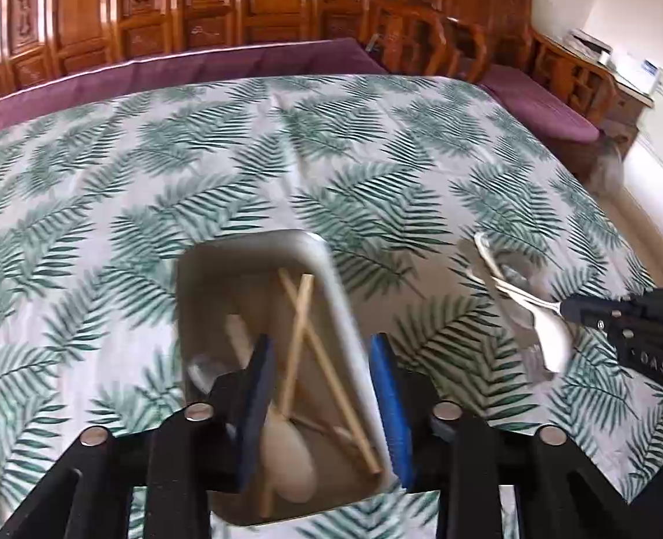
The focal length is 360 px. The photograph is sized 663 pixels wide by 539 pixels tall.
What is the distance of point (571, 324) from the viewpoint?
327 millimetres

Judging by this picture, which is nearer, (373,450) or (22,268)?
(373,450)

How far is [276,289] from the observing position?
31.6cm

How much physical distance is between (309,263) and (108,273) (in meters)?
0.20

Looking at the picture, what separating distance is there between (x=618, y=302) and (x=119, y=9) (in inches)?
56.51

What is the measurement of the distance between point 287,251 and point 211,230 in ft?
0.34

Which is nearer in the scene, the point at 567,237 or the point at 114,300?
the point at 114,300

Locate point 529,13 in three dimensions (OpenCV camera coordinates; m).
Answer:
(0.928, -1.166, 1.141)

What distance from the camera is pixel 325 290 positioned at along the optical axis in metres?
0.31

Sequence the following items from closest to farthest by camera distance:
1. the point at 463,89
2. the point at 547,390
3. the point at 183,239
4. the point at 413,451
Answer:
1. the point at 413,451
2. the point at 547,390
3. the point at 183,239
4. the point at 463,89

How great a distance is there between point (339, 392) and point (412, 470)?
20.9 centimetres

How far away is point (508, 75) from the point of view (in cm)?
114.0

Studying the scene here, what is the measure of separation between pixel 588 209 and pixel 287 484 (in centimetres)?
57.9

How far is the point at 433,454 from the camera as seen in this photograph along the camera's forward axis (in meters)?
0.07

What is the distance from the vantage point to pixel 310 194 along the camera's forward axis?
0.40 metres

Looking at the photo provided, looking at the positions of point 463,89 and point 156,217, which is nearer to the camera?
point 156,217

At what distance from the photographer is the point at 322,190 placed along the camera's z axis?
0.41 meters

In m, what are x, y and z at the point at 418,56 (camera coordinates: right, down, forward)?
(0.241, -0.575, 0.829)

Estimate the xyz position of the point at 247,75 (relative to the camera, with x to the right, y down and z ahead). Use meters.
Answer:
(-0.229, -0.528, 0.854)

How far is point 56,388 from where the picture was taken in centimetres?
22.6

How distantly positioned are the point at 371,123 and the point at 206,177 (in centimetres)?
27.3

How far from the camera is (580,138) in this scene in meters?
0.96

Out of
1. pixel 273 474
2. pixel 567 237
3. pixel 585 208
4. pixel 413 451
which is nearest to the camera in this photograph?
pixel 413 451
